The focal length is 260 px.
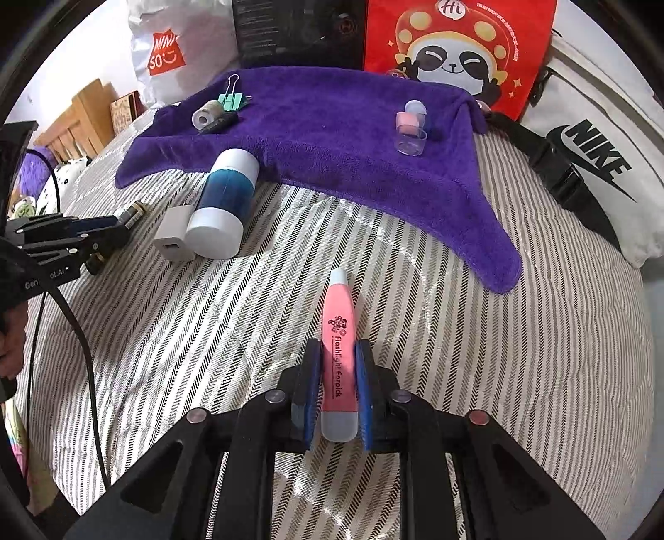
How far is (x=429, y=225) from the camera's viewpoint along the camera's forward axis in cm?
15.4

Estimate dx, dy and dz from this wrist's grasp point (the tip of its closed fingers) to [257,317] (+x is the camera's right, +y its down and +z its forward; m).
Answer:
(-0.044, -0.017, 0.005)

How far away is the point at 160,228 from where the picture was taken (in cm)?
13.4

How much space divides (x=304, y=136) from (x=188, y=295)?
17.1cm

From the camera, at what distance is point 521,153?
235mm

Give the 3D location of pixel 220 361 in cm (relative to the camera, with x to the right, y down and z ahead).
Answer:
(-6.2, 4.2, 12.1)

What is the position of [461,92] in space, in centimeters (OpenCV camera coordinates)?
(14.4, -22.1, 20.9)

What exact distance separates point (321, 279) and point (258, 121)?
0.676ft

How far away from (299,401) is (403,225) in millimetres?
129

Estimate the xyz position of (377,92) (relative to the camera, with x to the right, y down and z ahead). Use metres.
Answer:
(0.049, -0.233, 0.246)

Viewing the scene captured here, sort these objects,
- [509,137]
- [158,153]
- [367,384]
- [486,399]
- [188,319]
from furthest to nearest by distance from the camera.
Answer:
1. [509,137]
2. [158,153]
3. [188,319]
4. [486,399]
5. [367,384]

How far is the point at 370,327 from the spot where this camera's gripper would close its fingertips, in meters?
0.021

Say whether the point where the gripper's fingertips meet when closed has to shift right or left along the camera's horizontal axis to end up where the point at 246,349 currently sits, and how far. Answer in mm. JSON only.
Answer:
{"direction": "left", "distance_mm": 49}

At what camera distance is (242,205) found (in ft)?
0.479

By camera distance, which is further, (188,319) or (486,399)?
(188,319)

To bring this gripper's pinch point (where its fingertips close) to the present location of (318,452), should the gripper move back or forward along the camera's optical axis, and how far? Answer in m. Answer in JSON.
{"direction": "back", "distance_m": 0.029}

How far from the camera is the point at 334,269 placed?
0.144 metres

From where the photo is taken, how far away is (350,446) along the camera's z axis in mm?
101

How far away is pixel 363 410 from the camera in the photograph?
7.6 centimetres

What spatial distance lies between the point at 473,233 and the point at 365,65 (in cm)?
29.6

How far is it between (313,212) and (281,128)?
12.2 cm

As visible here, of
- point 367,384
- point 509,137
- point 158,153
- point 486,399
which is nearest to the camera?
point 367,384

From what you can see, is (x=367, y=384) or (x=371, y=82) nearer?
(x=367, y=384)

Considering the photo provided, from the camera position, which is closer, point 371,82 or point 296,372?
point 296,372

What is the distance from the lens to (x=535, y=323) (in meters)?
0.131

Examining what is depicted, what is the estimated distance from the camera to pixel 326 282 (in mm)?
145

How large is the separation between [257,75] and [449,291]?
0.374 metres
